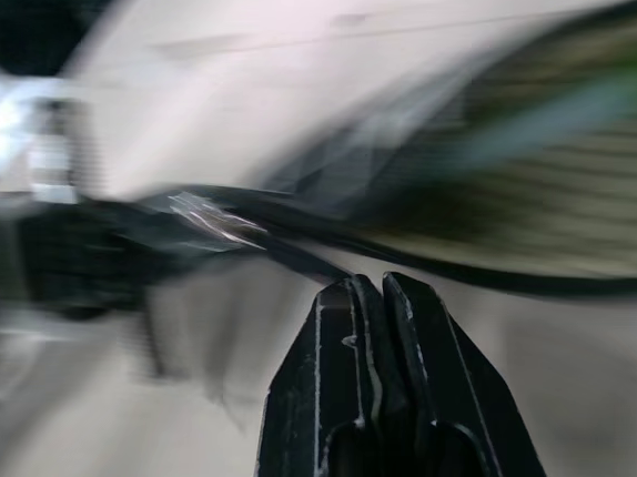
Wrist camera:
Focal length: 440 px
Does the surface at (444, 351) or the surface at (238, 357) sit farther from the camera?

the surface at (238, 357)

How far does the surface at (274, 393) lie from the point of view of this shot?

2.5 inches

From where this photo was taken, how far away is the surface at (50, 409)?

9.7 inches

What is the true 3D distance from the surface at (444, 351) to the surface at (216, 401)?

5.8 inches

